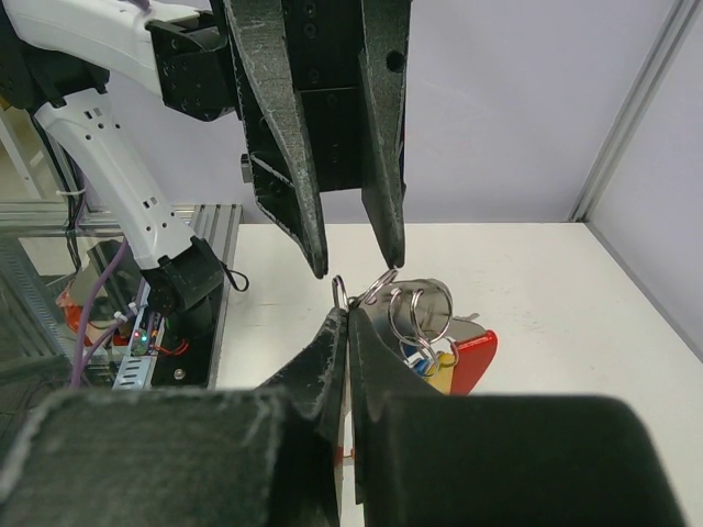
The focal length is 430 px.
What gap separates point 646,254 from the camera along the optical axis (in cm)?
76.4

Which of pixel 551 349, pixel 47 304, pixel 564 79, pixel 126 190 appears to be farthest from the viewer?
pixel 47 304

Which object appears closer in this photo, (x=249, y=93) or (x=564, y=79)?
(x=249, y=93)

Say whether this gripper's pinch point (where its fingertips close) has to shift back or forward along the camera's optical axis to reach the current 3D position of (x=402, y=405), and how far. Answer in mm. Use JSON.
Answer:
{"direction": "back", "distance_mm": 115}

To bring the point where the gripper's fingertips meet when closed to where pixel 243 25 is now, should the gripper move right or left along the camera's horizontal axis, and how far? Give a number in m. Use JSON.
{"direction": "left", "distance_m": 0.039}

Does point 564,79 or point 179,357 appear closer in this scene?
point 179,357

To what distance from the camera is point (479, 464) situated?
31 mm

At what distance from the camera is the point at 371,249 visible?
0.77 m

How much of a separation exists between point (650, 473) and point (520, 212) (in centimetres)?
96.6

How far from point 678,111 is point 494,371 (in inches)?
21.04

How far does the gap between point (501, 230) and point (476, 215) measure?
0.09 meters

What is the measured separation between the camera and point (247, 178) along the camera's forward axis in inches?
8.47

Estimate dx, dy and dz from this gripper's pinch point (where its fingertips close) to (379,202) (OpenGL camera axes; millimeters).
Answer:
(11, 42, -11)

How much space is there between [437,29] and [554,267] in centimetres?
45.3

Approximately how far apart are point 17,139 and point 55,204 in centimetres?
89.0

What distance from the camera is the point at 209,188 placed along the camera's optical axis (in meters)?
0.81

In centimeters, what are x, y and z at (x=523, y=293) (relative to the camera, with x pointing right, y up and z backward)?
(28.5, -4.5, -71.3)

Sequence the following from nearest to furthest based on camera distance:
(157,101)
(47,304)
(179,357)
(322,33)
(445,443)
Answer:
(445,443)
(322,33)
(179,357)
(157,101)
(47,304)

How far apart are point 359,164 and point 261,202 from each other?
0.05 meters

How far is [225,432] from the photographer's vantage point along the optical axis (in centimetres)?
3.2

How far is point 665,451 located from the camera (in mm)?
520

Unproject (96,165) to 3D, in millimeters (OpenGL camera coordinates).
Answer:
(-267, 105, -440)

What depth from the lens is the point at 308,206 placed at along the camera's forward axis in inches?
5.92

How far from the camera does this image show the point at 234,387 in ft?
1.79

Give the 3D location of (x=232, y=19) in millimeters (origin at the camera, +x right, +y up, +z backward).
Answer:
(-44, 91, -155)

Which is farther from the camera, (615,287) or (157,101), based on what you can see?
(615,287)

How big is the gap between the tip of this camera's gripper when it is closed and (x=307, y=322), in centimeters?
49.2
